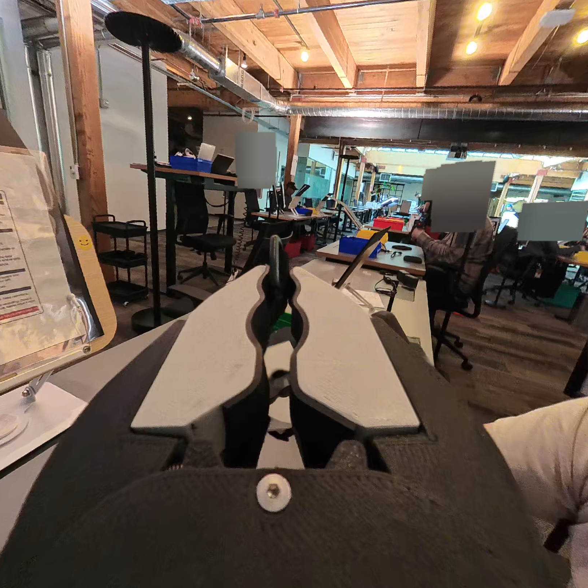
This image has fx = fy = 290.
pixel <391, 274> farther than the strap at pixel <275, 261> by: 180.3 cm
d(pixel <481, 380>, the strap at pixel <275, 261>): 253.2 cm
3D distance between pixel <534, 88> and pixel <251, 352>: 685.7 cm
